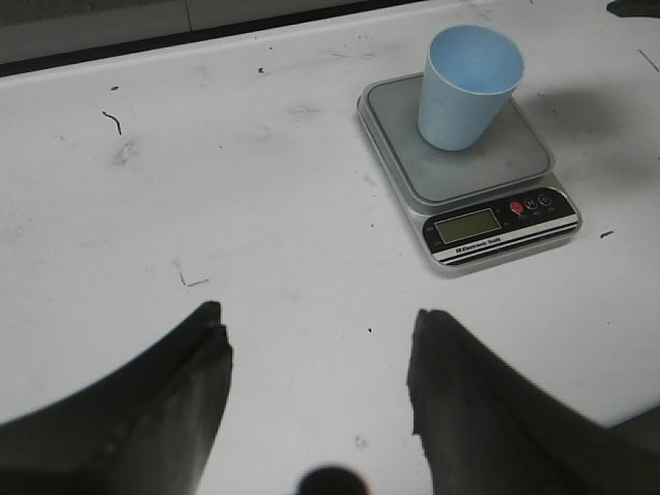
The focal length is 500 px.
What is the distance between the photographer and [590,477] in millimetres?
61

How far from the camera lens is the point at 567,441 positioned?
69 mm

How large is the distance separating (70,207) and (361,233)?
0.251m

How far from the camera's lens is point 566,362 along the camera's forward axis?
15.61 inches

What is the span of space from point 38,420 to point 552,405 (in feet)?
0.245

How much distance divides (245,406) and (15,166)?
0.299 m

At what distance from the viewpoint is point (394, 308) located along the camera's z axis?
40.8 cm

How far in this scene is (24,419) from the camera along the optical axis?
0.227 ft

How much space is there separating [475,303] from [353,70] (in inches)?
11.07

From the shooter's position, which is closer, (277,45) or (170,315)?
(170,315)

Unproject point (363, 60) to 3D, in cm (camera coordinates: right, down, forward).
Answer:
(3.6, -18.0, 55.4)

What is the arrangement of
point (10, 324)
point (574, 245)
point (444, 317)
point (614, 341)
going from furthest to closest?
point (574, 245) → point (614, 341) → point (10, 324) → point (444, 317)

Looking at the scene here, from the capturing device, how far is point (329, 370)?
380 millimetres

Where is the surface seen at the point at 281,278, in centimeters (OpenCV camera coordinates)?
(-4.1, 4.5, 41.5)

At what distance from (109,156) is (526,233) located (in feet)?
1.237

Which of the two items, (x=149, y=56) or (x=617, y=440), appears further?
(x=149, y=56)

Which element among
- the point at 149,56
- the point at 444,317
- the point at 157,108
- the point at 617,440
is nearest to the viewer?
the point at 617,440

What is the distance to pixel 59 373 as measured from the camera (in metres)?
0.366

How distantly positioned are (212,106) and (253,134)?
2.12 inches

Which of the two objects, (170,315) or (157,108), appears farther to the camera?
(157,108)

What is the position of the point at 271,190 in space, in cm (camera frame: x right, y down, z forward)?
(-5.4, -3.1, 46.0)

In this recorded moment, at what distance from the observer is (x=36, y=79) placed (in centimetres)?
50.7

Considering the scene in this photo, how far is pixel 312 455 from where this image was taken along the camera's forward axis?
0.350 metres
